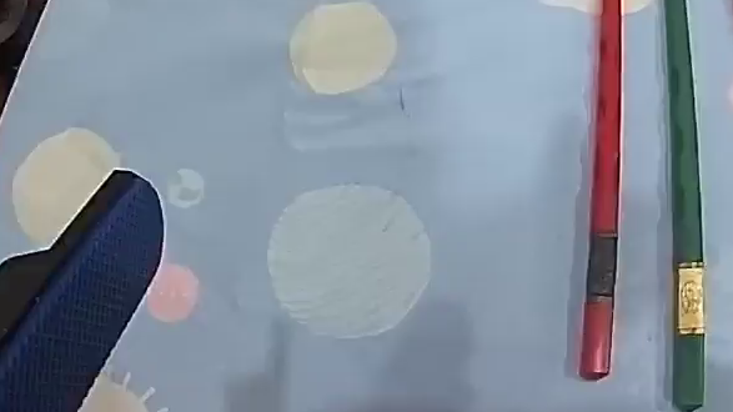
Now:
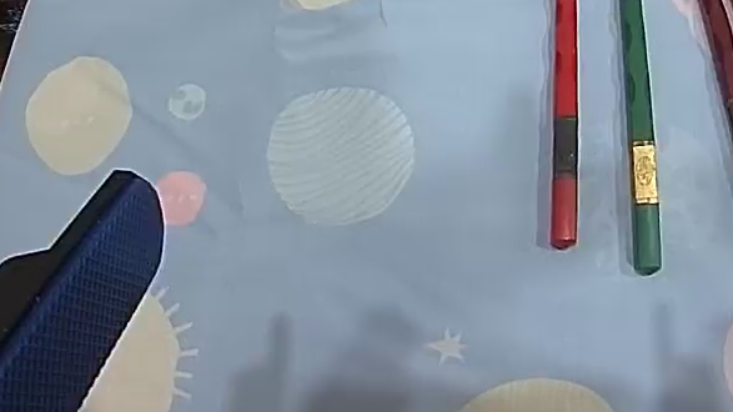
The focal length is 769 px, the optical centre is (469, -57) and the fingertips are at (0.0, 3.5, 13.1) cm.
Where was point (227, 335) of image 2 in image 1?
out of view
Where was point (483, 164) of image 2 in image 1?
[508, 276]
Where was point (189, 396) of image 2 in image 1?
out of view
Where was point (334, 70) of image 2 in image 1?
[346, 163]
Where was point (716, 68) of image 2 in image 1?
out of view
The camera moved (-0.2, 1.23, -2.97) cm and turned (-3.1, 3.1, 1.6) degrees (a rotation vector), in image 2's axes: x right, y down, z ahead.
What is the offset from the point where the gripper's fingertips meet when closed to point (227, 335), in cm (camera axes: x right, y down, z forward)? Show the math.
Match in image 1: out of view, so can't triangulate
Estimated depth ≈ 20.3 cm
Right of the camera ≈ -7.3 cm
Down from the camera ≈ 11.9 cm
Offset = (right, down, depth) - fingertips = (-7.3, 11.9, 20.3) - (0.0, 3.5, 13.1) = (-7.3, 8.4, 7.2) cm
Between the fingers? no
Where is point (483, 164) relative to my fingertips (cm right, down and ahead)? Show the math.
Match in image 1: (508, 276)
Lens distortion: too large to triangulate
Estimated depth ≈ 22.7 cm
Right of the camera ≈ 0.4 cm
Down from the camera ≈ 6.7 cm
Offset = (right, down, depth) - fingertips = (0.4, 6.7, 22.7) - (0.0, 3.5, 13.1) = (0.4, 3.2, 9.6) cm
Between the fingers? no
